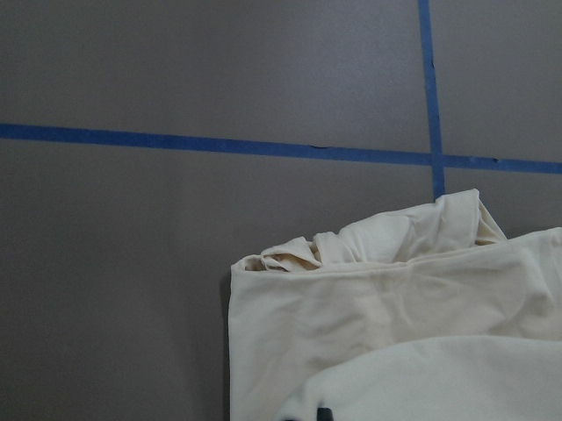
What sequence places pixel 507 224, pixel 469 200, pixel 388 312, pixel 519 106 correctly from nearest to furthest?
pixel 388 312
pixel 469 200
pixel 507 224
pixel 519 106

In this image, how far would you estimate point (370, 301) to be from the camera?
27.3cm

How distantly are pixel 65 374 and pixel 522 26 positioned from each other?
44.7 cm

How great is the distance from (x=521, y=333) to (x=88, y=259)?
312 mm

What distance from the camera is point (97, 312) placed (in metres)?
0.26

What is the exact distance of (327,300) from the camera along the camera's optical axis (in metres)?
0.27

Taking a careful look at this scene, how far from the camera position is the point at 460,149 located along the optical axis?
0.33 meters

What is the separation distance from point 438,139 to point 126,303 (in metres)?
0.26

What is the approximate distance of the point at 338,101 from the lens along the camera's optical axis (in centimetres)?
31.3

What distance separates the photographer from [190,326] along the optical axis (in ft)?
0.87

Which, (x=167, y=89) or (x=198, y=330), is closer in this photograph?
(x=198, y=330)

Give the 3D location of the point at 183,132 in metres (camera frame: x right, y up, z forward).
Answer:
(-0.069, 0.057, 0.288)

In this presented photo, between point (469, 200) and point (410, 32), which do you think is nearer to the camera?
point (469, 200)

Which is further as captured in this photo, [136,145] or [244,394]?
[136,145]

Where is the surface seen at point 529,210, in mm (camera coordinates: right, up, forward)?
(200, 2, 328)

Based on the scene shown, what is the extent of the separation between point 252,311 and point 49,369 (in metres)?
0.13

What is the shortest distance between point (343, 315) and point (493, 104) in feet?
0.72

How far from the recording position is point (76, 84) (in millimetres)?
280

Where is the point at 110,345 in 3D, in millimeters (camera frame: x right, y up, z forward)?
(-107, -83, 256)

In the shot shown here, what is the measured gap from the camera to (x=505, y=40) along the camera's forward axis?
0.35 m

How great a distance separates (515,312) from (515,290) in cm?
1.7

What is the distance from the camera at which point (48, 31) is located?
0.28 meters

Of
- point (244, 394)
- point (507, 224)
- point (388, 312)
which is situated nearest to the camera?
point (244, 394)
